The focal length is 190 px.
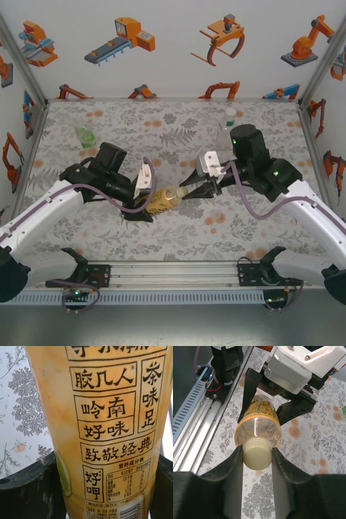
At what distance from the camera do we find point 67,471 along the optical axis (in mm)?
84

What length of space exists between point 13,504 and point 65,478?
2.8cm

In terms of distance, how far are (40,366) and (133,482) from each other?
60mm

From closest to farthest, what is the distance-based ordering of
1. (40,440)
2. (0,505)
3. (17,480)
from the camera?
(0,505), (17,480), (40,440)

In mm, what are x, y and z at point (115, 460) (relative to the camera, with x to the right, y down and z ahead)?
(12, 11, 73)

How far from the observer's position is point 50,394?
65 mm

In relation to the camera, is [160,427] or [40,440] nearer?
[160,427]

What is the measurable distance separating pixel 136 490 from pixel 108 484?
0.017 metres

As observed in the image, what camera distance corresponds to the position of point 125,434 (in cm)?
6.7

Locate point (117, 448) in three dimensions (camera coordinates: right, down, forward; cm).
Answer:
(1.2, 0.6, 7.0)

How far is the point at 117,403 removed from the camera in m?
0.060

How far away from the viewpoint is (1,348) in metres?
0.335

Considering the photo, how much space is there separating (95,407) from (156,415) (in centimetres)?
2.5

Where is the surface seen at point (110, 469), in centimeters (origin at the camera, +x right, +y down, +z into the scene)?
(0.9, 1.4, 7.5)

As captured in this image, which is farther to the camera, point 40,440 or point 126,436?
point 40,440

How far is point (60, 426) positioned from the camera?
7.1cm

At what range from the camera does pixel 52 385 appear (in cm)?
6.2

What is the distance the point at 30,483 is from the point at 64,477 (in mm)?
18

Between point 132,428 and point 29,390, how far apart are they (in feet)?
0.965

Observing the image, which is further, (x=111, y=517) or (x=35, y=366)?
(x=111, y=517)

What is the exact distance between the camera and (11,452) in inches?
12.43

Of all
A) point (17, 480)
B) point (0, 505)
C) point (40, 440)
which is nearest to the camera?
point (0, 505)

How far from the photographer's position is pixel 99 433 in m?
0.066
